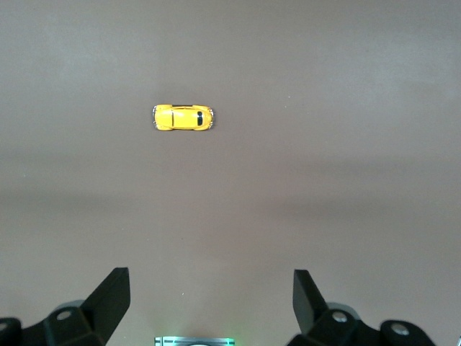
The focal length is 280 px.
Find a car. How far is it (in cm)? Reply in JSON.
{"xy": [170, 117], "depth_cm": 50.5}
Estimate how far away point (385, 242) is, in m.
0.621
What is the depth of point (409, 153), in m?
0.568
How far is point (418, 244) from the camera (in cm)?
62.4
